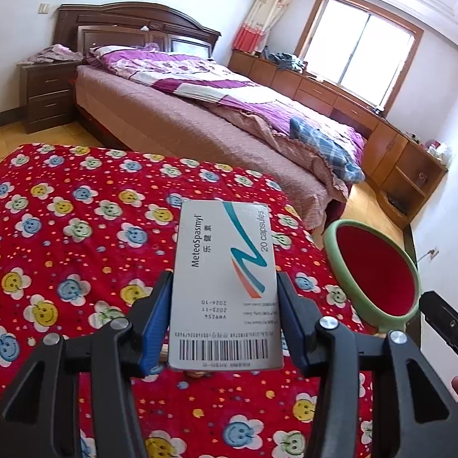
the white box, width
4.8 cm or so.
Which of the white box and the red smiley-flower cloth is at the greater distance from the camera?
The red smiley-flower cloth, it's more distant.
